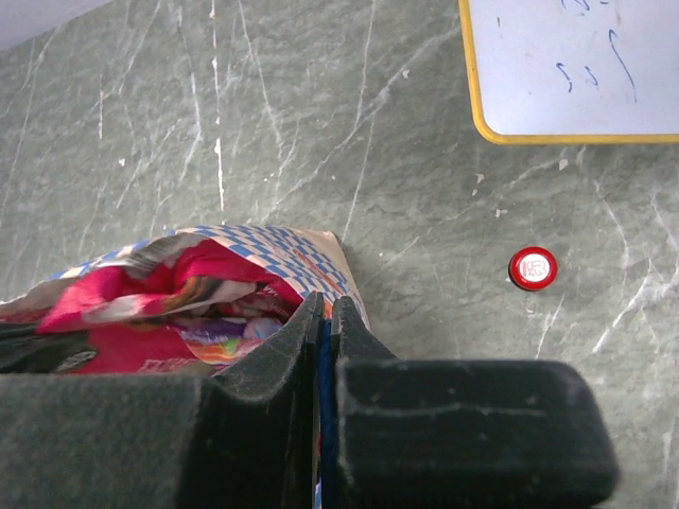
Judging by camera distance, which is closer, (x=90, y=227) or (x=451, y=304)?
(x=451, y=304)

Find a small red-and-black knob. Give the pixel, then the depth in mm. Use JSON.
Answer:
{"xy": [533, 267], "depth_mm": 335}

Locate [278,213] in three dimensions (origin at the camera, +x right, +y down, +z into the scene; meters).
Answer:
(-0.085, -0.047, 0.514)

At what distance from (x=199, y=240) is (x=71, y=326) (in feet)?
0.289

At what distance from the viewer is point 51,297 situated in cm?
23.9

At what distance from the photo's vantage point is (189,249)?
25.5cm

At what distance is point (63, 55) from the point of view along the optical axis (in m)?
0.693

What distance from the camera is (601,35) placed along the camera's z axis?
1.071ft

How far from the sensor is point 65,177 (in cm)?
67.0

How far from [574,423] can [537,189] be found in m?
0.412

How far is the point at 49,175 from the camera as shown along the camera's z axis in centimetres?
68.5

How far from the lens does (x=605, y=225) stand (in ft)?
1.258

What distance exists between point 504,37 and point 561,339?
10.63 inches

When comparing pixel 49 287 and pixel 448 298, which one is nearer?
pixel 49 287

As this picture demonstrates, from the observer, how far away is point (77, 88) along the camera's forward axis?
2.208 ft

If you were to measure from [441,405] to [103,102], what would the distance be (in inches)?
30.13

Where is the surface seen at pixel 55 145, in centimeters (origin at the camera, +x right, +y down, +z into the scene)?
(-48.4, -17.6, 68.4)

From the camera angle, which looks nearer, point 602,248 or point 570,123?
point 570,123
